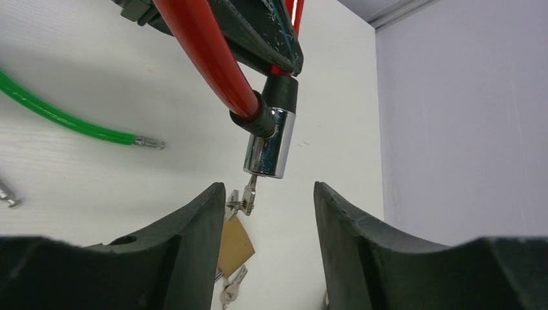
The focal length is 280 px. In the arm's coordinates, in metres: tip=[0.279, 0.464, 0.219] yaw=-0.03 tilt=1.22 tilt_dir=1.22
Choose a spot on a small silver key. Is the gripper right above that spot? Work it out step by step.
Small silver key: pixel (229, 295)
Where the gripper would land: (247, 189)
Offset right in the picture ≈ 0.107 m, after correcting for the viewing angle (in raw pixels, the point is left of the landing spot)
Offset up in the picture ≈ -0.113 m
Picture right, in the arm's axes = (cos(yaw), sin(yaw)) = (cos(-0.03), sin(-0.03)) = (1.000, -0.030)
Picture up, in the arm's axes = (-sin(yaw), cos(yaw)) = (0.030, 1.000)
Move = offset right * picture right + offset up * picture up = 0.107 * (1.000, -0.030) + (-0.113) * (0.030, 1.000) = (0.104, -0.116) m
Target = tip + move = (0.279, 0.464) + (0.104, -0.116) = (0.383, 0.348) m
Distance to move = sqrt(0.104^2 + (-0.116)^2) = 0.156 m
Lined up (within 0.02 m)? 0.156 >= 0.02, so no
